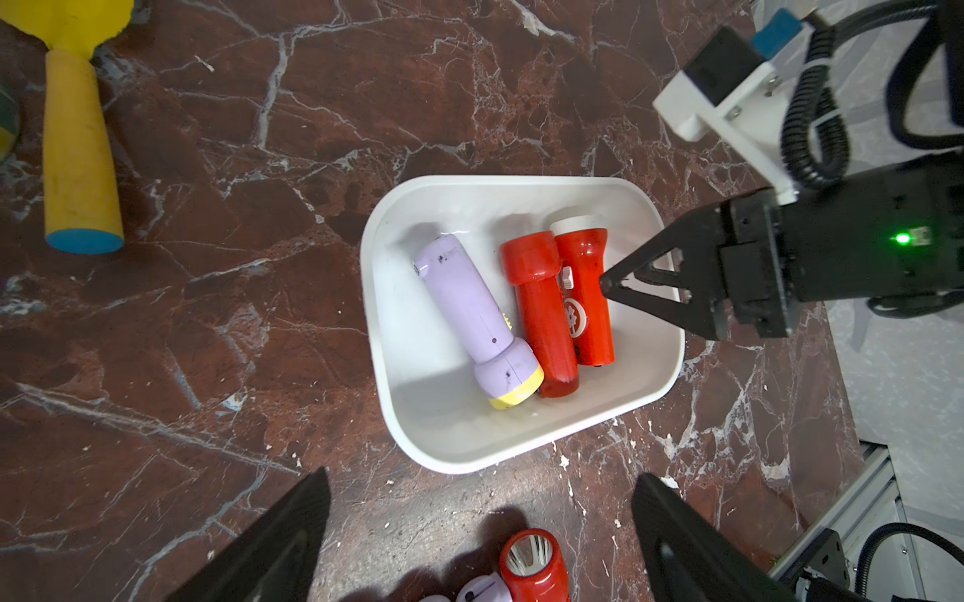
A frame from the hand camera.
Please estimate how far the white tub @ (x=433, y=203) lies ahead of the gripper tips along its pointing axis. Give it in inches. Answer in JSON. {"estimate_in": 6.4}
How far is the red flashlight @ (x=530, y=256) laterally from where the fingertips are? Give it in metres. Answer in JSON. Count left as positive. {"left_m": -0.038}
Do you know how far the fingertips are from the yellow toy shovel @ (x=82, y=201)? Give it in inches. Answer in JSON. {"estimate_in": 8.8}
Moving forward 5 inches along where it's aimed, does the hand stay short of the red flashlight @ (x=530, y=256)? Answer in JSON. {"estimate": true}
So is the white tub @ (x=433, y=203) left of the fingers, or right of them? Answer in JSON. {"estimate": "left"}
